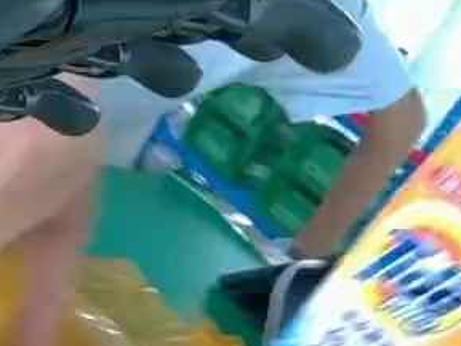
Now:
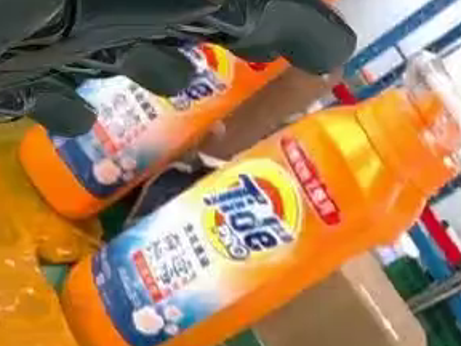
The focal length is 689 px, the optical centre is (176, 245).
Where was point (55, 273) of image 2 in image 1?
out of view
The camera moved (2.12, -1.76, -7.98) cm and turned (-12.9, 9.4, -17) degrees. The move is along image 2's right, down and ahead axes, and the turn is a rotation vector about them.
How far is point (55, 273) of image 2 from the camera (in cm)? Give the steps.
In image 1: out of view, so can't triangulate
Depth by eye ≈ 52.7 cm
